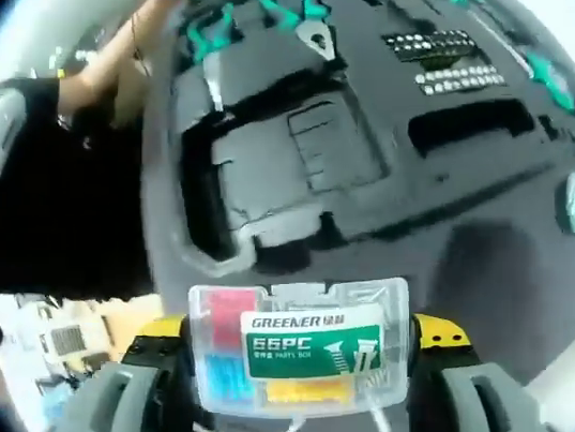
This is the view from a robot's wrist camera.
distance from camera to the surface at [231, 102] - 129 millimeters
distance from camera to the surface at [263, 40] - 131 millimeters
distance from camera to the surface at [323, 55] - 116 millimeters
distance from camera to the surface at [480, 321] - 92 millimeters
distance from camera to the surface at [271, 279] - 137 millimeters
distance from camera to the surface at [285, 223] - 102 millimeters
